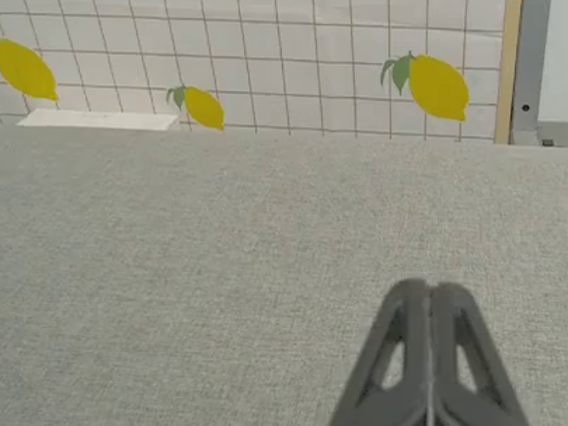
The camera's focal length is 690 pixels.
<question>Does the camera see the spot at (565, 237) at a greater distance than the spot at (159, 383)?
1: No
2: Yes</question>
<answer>2: Yes</answer>
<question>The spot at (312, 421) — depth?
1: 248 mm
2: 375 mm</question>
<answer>1: 248 mm</answer>
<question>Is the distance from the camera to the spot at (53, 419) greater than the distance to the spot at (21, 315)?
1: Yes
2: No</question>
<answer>2: No</answer>
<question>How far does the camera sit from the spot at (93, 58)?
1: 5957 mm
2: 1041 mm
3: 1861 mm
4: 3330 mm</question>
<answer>2: 1041 mm</answer>
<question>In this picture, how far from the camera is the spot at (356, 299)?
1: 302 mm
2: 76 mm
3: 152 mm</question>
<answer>1: 302 mm</answer>
